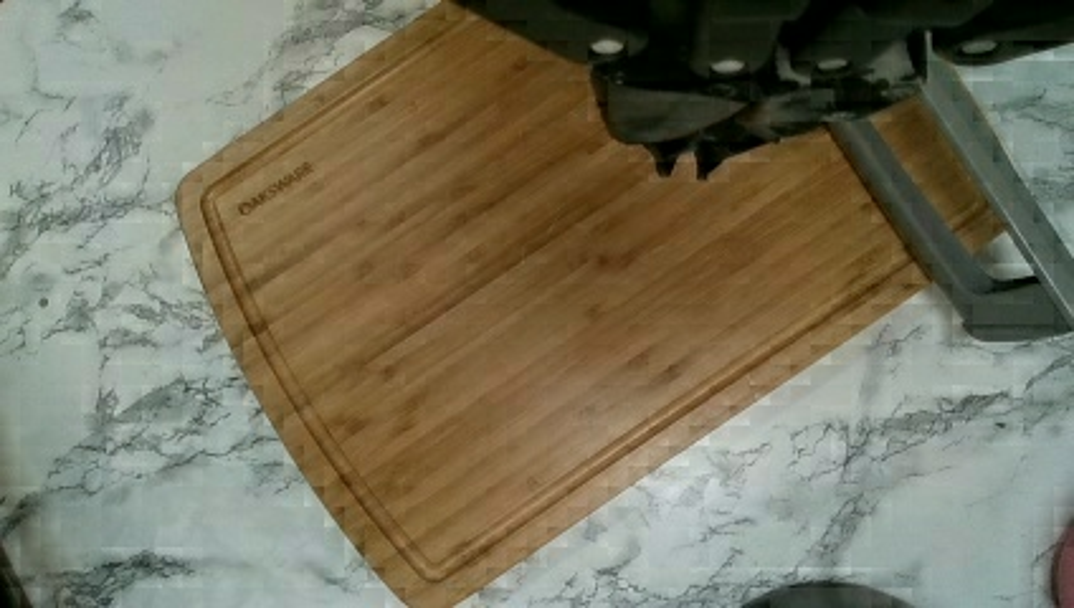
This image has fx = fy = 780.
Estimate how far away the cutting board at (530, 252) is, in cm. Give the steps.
Physical size ≈ 28.5 cm
Edge pixels: (387, 41), (667, 454)
Apparent size = √((667 − 387)² + (454 − 41)²) = 499 px
Distance from the camera = focal length × physical size / apparent size = 780 × 28.5 / 499 = 44.5 cm
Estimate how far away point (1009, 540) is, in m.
0.410
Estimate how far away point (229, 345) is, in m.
0.449
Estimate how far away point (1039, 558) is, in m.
0.407
